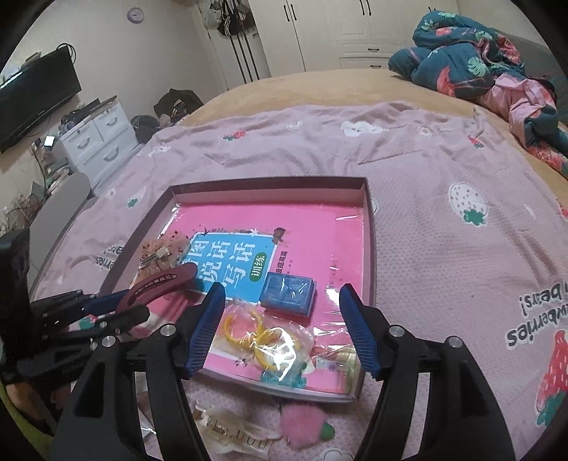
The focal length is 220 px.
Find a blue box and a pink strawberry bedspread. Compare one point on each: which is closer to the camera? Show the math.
Blue box: pixel (288, 298), depth: about 17.2 cm
Pink strawberry bedspread: pixel (426, 213), depth: about 21.0 cm
Comparison: 17.2 < 21.0
Closer: blue box
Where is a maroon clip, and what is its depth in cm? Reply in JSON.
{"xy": [160, 284], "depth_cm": 18.7}
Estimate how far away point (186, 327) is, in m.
0.077
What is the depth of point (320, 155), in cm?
32.9
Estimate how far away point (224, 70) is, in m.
2.463
